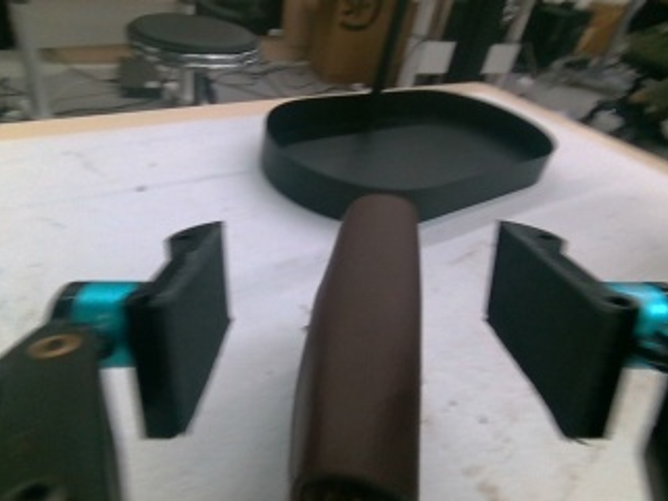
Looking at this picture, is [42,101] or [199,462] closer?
[199,462]

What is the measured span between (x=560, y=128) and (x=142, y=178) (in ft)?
1.762

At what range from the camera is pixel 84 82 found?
1.946 metres

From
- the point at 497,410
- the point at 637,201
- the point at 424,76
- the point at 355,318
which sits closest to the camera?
the point at 355,318

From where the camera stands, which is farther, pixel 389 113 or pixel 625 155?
pixel 625 155

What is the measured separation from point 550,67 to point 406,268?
4.183m

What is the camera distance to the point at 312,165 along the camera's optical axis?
362mm

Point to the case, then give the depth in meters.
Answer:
[362,335], 0.112 meters

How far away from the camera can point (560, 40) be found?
139.63 inches

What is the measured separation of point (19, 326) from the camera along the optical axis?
187 mm

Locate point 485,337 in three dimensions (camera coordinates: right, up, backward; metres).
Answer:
(0.080, -0.046, -0.242)

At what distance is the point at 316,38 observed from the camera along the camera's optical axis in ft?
8.357

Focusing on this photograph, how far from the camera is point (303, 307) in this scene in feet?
0.764

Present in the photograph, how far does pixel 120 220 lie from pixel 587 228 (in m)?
0.355

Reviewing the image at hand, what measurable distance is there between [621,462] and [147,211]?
27.4cm

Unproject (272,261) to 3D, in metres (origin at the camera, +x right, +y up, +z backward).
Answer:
(-0.035, -0.007, -0.257)

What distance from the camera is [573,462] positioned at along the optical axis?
19.1 centimetres

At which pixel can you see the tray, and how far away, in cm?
[314, 178], 29.1 cm

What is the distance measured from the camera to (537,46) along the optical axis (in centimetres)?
350.1
